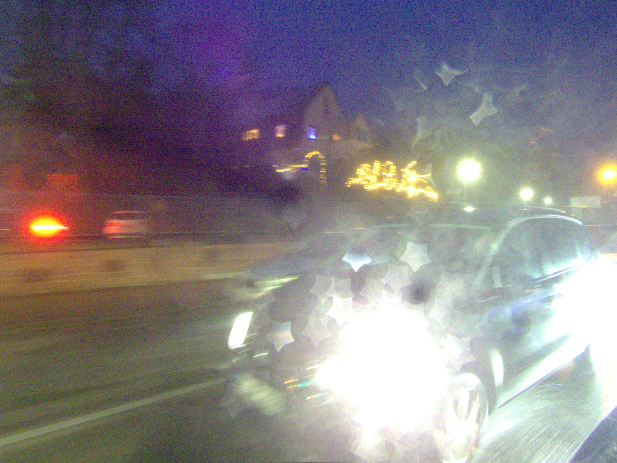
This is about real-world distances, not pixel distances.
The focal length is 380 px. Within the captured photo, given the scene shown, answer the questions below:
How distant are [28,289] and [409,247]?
7.58 m

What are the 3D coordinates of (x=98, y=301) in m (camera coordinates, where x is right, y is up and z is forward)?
(-4.62, -1.48, 8.47)

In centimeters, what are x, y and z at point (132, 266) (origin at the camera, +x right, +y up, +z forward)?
(-410, -77, 895)

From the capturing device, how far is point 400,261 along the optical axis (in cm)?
456

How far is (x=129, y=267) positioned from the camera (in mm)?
8909

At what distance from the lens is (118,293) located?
8.27 m

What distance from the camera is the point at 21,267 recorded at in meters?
7.68

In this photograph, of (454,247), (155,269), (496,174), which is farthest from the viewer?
(496,174)

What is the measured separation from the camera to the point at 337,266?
380 cm

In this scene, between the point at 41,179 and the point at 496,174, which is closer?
the point at 41,179

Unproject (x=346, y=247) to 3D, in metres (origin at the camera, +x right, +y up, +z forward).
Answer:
(0.39, -0.16, 3.94)

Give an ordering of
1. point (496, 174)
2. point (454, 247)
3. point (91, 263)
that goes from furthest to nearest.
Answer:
point (496, 174) > point (91, 263) > point (454, 247)

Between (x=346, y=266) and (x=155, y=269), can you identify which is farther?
(x=155, y=269)

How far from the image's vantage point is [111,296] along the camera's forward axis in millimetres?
7938

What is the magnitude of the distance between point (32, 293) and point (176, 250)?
2.99m

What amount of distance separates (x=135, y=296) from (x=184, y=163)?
69.6 feet

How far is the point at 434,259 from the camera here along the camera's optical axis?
442 centimetres

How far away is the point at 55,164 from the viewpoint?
71.2 ft

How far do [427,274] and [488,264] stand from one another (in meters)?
0.85

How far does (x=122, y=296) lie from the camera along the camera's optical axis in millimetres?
7668

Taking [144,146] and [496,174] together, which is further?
[496,174]

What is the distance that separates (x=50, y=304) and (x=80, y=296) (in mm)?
544

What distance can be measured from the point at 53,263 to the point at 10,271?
2.34 ft
